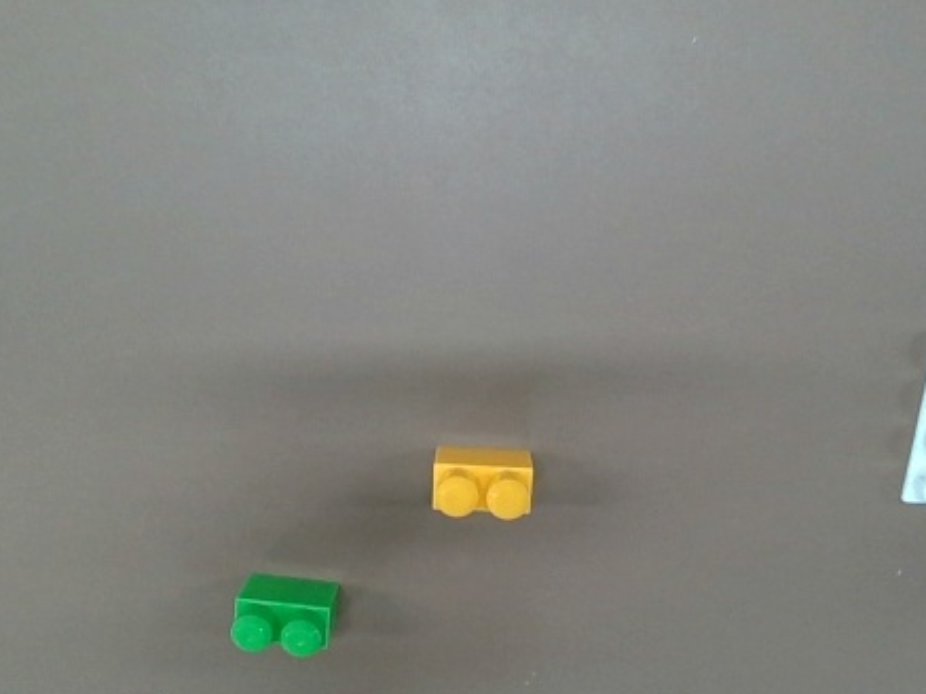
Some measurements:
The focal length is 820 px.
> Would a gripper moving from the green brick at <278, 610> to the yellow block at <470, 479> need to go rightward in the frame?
yes
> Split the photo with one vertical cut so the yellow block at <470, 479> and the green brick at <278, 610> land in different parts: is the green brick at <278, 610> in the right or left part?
left
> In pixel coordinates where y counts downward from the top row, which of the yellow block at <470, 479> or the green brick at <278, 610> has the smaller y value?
the yellow block
